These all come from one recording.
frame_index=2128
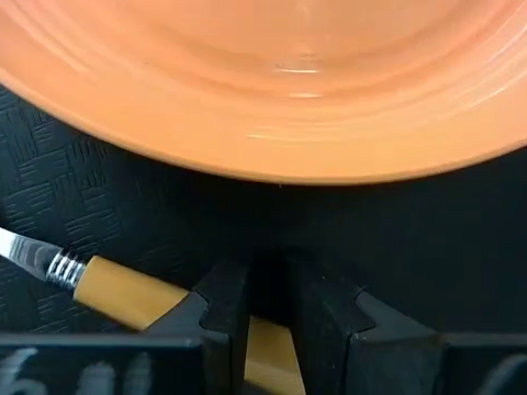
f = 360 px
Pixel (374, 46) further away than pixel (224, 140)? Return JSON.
{"answer": true}
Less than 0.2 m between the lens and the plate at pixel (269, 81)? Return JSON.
{"answer": true}
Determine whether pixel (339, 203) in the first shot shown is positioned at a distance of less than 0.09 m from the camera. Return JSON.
{"answer": false}
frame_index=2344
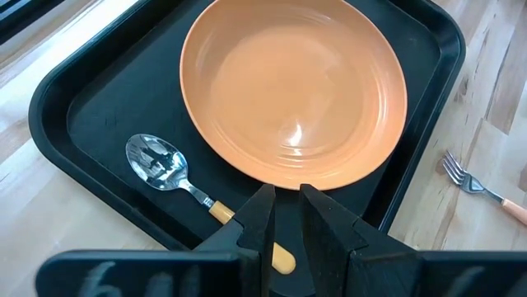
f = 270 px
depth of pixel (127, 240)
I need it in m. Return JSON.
{"answer_m": 0.239}
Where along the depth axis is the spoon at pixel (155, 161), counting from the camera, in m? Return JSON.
{"answer_m": 0.248}
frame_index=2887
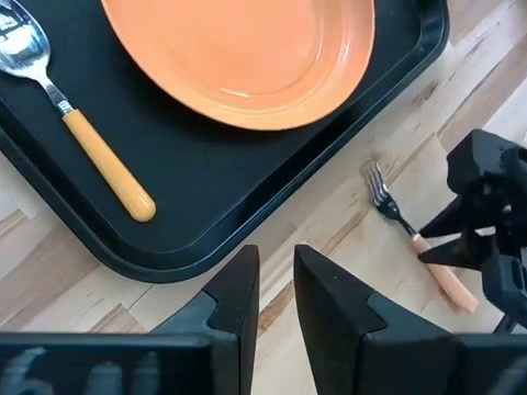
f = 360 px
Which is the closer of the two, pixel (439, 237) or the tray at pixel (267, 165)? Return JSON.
{"answer": "tray at pixel (267, 165)"}
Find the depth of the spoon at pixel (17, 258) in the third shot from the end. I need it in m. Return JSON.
{"answer_m": 0.097}
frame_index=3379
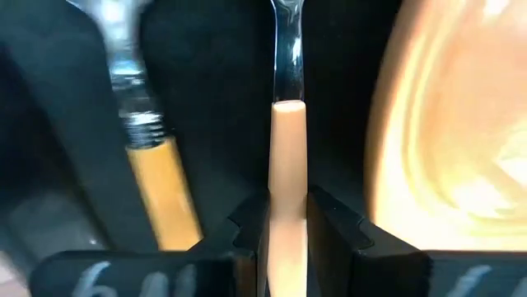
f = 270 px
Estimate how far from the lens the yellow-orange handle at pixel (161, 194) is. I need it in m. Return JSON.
{"answer_m": 0.097}
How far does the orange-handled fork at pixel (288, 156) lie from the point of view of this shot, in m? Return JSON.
{"answer_m": 0.094}
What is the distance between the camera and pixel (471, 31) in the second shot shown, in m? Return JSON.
{"answer_m": 0.411}
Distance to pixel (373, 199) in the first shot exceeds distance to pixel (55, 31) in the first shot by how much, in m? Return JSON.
{"answer_m": 0.023}
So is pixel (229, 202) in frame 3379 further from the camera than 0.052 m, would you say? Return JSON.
{"answer": true}
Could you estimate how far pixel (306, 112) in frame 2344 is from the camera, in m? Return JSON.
{"answer_m": 0.308}
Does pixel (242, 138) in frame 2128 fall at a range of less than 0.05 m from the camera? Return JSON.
{"answer": false}
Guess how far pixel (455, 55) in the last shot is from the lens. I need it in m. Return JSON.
{"answer_m": 0.087}
